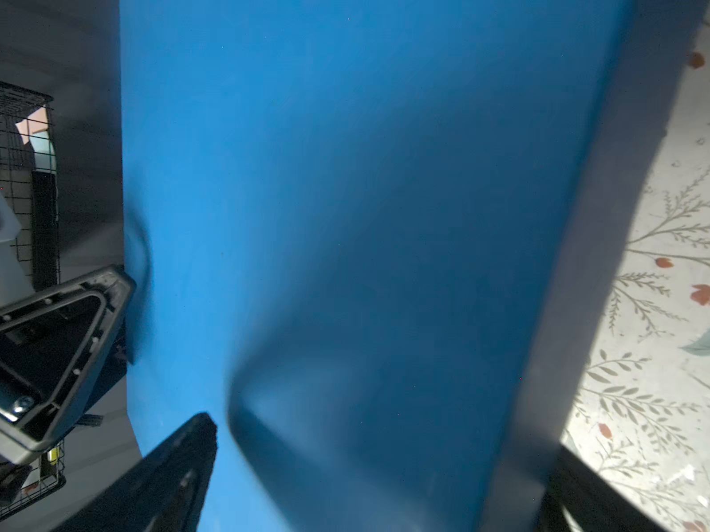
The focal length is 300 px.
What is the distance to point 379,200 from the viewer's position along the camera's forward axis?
5.4 cm

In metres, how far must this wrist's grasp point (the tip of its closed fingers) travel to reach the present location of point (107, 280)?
0.148

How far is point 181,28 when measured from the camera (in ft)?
0.346

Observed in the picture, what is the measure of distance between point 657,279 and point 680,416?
7.9 centimetres

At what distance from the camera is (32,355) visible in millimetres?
153

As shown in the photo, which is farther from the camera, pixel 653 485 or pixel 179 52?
pixel 653 485

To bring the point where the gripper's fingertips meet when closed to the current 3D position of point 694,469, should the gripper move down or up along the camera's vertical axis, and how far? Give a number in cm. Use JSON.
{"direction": "down", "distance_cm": 6.6}

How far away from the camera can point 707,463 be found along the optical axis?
0.563 feet

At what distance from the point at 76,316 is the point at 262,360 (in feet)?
0.454

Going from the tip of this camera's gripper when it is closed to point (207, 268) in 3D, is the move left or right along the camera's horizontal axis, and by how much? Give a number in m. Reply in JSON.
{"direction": "left", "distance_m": 0.057}

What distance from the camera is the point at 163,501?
75 millimetres

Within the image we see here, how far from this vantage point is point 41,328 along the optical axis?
0.526 ft

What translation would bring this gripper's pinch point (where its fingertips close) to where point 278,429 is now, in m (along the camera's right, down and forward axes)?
(-0.026, -0.006, -0.009)

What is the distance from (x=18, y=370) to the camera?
0.150 m

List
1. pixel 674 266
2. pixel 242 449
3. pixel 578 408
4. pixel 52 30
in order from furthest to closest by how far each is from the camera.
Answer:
pixel 52 30, pixel 578 408, pixel 674 266, pixel 242 449

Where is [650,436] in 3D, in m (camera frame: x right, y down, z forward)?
(0.193, 0.103, 0.188)

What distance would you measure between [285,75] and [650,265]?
0.241 m

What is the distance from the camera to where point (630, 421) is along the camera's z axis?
19.5 centimetres

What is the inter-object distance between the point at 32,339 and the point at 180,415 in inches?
3.58

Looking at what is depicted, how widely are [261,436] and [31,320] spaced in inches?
5.98

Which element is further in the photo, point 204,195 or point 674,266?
point 674,266

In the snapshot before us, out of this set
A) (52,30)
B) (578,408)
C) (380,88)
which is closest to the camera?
(380,88)

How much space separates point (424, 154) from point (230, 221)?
6.6cm

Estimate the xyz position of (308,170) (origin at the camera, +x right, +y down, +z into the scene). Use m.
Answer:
(-0.010, -0.019, 0.064)

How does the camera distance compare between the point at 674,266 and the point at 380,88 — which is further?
the point at 674,266

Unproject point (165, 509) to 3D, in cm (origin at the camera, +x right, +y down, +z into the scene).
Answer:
(-4.9, 5.9, 7.9)

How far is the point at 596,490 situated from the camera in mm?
62
